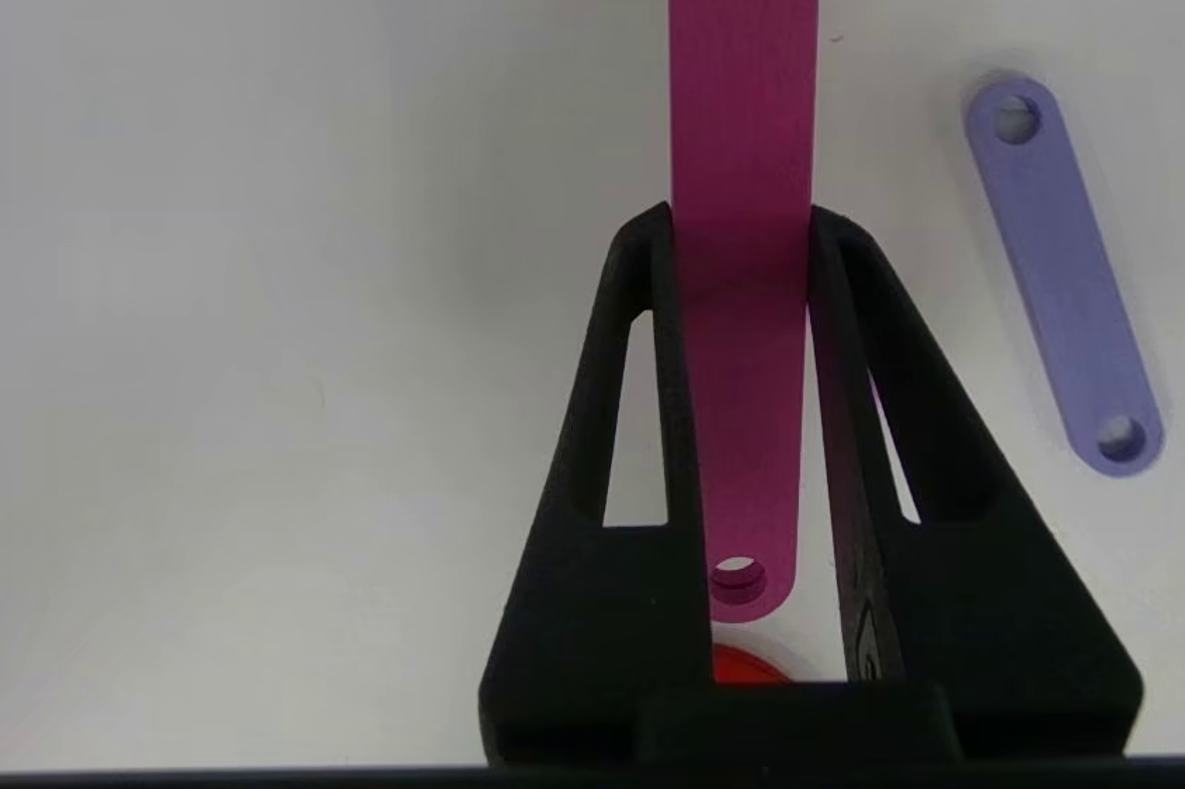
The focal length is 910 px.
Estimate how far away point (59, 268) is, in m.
0.215
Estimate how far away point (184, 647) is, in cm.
22.3
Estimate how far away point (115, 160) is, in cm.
21.1
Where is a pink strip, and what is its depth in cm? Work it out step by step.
Position in the image: (739, 393)
Edge pixels: (673, 200), (809, 200)
Size in the image = 809 - 673 = 136 px
Actual size ≈ 1.8 cm
Depth = focal length × actual size / size in the image = 910 × 1.8 / 136 = 12.0 cm
